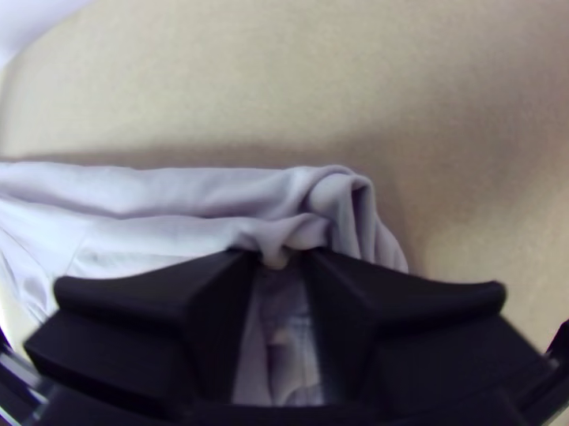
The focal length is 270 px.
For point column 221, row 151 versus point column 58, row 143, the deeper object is point column 58, row 143.
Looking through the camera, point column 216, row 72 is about 12.6 centimeters away.
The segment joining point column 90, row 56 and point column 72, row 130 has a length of 6.2 centimeters.
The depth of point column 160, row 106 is 13.6 centimeters.
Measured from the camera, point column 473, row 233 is 10.8 centimeters away.
